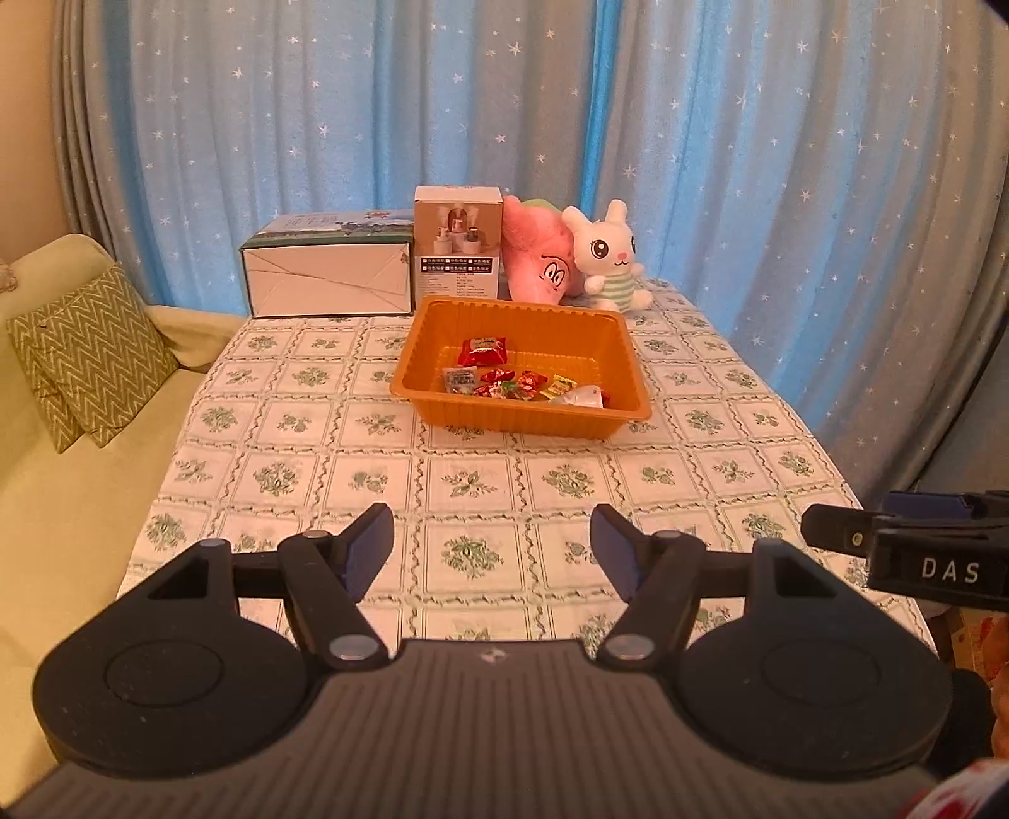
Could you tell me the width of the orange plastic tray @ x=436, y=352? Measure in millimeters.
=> 274 millimeters
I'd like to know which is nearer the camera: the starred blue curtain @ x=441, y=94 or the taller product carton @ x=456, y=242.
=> The taller product carton
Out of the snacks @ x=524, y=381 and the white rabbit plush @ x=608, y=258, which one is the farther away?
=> The white rabbit plush
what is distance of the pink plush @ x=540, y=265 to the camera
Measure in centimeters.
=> 72.6 centimeters
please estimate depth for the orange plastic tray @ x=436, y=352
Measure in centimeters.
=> 61.8 centimeters
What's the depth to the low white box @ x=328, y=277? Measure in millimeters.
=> 679 millimeters
